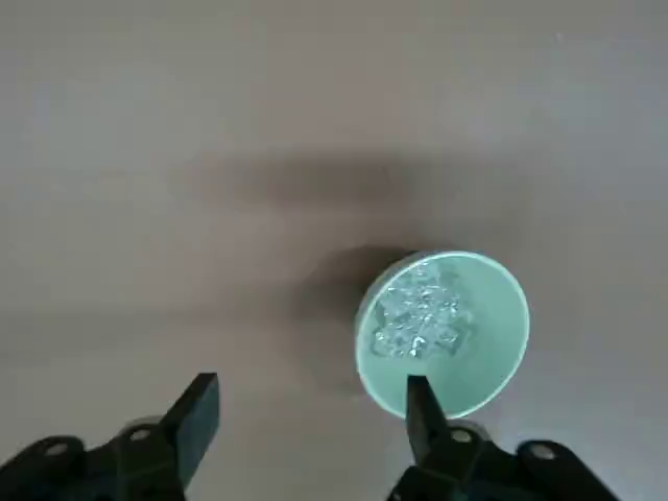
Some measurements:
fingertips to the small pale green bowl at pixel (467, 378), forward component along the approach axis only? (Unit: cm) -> 10.9 cm in the pointing direction.
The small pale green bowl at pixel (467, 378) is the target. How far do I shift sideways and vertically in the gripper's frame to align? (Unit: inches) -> It's 3.7 in right and 1.7 in down.
